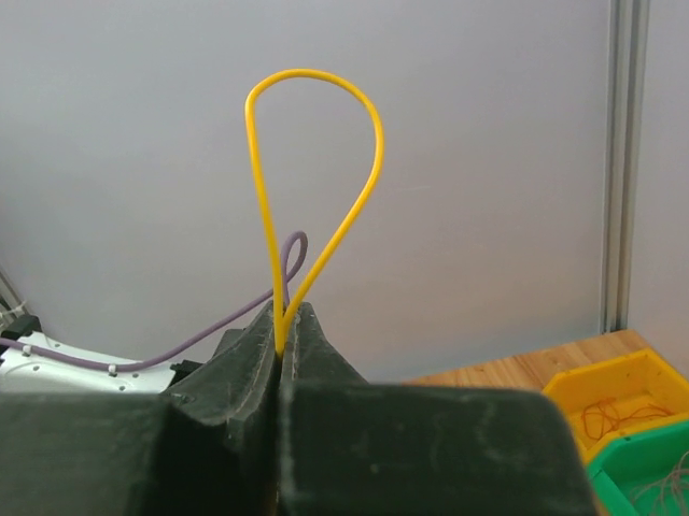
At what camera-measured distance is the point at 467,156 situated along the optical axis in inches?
28.59

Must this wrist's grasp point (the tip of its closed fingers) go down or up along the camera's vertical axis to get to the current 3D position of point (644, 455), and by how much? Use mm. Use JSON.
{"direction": "down", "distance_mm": 231}

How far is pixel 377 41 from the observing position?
0.633 meters

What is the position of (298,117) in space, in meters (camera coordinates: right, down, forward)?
(-0.068, -0.206, 0.672)

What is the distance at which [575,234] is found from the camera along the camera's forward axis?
0.810 metres

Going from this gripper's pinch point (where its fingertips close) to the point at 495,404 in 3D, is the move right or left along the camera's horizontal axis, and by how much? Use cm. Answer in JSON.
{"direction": "right", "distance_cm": 3.1}

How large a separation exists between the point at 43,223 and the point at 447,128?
2.149 ft

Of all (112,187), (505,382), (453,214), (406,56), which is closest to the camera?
(406,56)

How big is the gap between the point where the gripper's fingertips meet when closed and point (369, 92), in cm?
57.8

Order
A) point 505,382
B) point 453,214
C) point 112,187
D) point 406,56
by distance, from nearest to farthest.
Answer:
point 406,56
point 112,187
point 453,214
point 505,382

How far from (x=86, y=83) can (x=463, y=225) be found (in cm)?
61.2

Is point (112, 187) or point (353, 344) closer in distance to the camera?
point (112, 187)

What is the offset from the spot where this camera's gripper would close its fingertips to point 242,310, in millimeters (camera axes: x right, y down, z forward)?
(-159, 74, 647)

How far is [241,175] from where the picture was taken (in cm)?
70.4

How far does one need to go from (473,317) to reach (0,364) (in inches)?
28.67

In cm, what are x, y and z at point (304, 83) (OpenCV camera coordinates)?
(-5.8, -24.8, 64.9)

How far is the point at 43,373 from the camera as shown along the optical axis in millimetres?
428

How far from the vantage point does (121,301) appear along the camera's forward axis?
0.787 m

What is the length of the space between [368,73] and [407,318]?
43.3 centimetres

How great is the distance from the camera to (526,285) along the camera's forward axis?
851 mm

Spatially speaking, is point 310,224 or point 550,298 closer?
point 310,224

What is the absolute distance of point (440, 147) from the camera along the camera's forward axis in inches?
28.17

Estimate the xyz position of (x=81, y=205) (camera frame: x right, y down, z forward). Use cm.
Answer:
(-42.0, -8.3, 69.9)

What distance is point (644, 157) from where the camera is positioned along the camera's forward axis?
0.709 m

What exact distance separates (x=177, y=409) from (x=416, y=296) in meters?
0.813

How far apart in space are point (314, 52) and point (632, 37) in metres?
0.422
